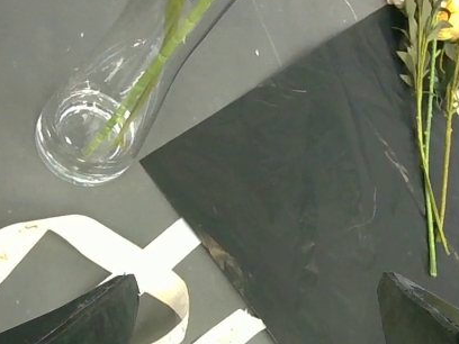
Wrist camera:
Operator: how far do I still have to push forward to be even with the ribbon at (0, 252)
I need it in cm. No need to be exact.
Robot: approx. 8cm
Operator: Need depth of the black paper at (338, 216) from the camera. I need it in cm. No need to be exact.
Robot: approx. 44cm
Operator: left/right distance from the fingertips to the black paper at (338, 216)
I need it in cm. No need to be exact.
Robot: right: 8cm
